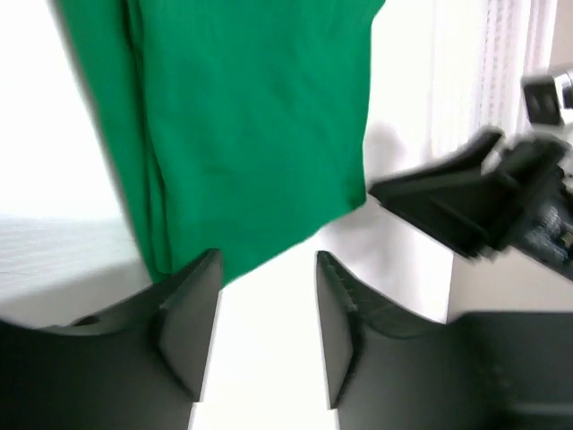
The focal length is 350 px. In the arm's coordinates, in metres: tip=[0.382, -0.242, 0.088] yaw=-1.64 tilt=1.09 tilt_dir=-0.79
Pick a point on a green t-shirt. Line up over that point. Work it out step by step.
Green t-shirt: at (229, 103)
Spot straight below the gripper: (179, 238)
Error right in the image ≈ 0.036 m
Error up in the image ≈ 0.074 m
Image right, in the arm's axes = (cos(yaw), sin(yaw)) = (cos(-1.64), sin(-1.64)) = (-0.069, -0.998)
Image up, in the arm's axes = (-sin(yaw), cos(yaw)) = (0.998, -0.069)
Move = error right × image right + error up × image up = 0.036 × (-0.069, -0.998) + 0.074 × (0.998, -0.069) = (0.071, -0.041) m
New position = tip + move = (0.382, -0.242) + (0.071, -0.041) = (0.453, -0.283) m
Distance to move = √(0.071² + (-0.041)²) = 0.082 m
Already lined up (within 0.02 m)? 0.082 ≥ 0.02, so no
